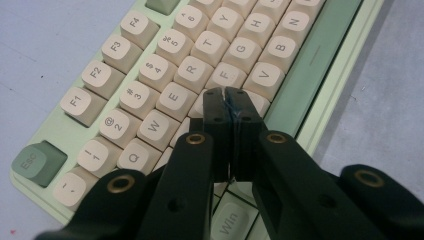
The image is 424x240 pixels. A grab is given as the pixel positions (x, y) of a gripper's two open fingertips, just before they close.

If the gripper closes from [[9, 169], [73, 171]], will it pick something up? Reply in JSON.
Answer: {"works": false, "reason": "blocked"}

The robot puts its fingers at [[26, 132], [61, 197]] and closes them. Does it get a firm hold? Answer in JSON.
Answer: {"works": false, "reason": "blocked"}

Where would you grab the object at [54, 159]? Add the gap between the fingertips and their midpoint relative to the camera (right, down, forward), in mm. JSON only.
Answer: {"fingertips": [[27, 209], [56, 121]], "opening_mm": 47, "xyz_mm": [-92, 23, 117]}

